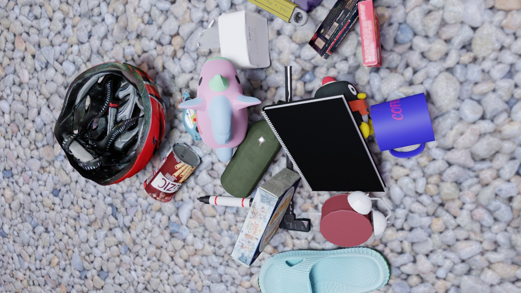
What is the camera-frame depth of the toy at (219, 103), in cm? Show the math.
Edges: (219, 57), (225, 162)
Real size across the view ≈ 18.0 cm
Apparent size = √((225 − 219)² + (162 − 57)²) = 105 px
Focal length ≈ 370 px
Depth = focal length × real size / apparent size = 370 × 18.0 / 105 = 63.4 cm
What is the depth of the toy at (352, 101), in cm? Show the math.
Edges: (318, 88), (373, 133)
Real size across the view ≈ 12.2 cm
Apparent size = √((373 − 318)² + (133 − 88)²) = 71 px
Depth = focal length × real size / apparent size = 370 × 12.2 / 71 = 63.6 cm
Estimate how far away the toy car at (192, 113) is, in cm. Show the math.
Edges: (185, 91), (195, 141)
Real size across the view ≈ 10.5 cm
Apparent size = √((195 − 185)² + (141 − 91)²) = 51 px
Depth = focal length × real size / apparent size = 370 × 10.5 / 51 = 76.2 cm
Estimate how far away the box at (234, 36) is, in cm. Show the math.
Edges: (197, 40), (268, 40)
Real size across the view ≈ 13.1 cm
Apparent size = 268 − 197 = 71 px
Depth = focal length × real size / apparent size = 370 × 13.1 / 71 = 68.3 cm
